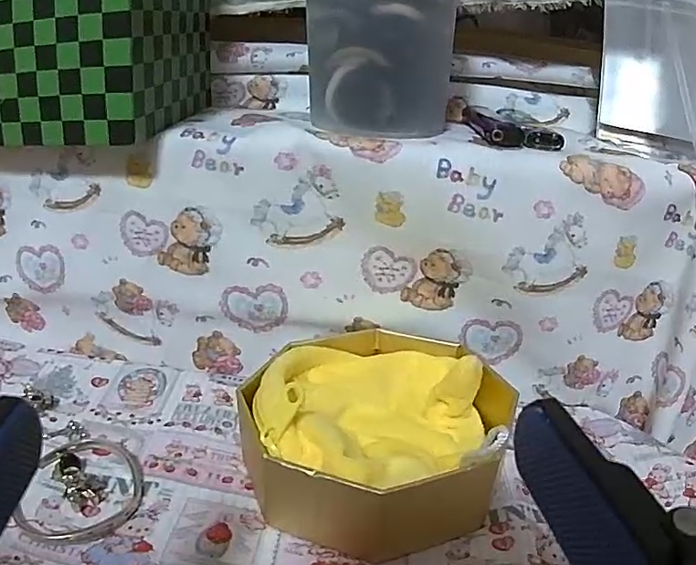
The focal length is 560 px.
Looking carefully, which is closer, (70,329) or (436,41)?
(436,41)

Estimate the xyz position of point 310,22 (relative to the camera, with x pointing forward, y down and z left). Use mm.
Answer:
(275, -138, 18)

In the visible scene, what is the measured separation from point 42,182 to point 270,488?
208mm

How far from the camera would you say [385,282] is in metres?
0.296

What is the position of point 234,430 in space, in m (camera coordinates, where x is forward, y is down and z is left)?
(0.277, 0.077, 0.057)

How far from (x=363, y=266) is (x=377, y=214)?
0.030 metres

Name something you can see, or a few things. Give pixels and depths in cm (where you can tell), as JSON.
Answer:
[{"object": "gold octagonal box", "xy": [376, 477], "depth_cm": 20.3}, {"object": "spray bottle", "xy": [655, 7], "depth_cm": 26.7}, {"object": "charm bangle", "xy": [79, 491]}]

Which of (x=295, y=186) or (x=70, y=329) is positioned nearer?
(x=295, y=186)

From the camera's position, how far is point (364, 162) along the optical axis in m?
0.267

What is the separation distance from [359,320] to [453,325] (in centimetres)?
5.2

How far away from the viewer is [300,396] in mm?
260

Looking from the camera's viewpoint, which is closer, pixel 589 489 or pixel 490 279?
pixel 589 489

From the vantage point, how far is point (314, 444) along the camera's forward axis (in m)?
0.212

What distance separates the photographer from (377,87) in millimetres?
272

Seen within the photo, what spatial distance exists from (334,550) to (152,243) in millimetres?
181

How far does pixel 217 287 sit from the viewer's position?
0.294 meters

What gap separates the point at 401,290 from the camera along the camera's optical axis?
297 millimetres

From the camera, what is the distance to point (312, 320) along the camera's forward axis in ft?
0.991
